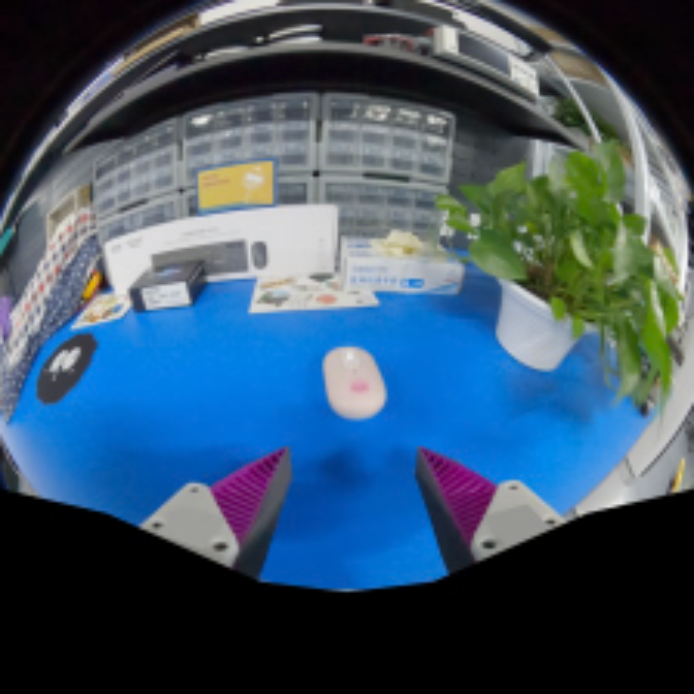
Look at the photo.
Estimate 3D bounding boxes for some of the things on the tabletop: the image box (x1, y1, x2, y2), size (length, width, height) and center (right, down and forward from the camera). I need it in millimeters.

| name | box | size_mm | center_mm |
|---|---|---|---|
| pink computer mouse | [322, 347, 387, 421] | [88, 56, 33] | [4, 38, 280] |

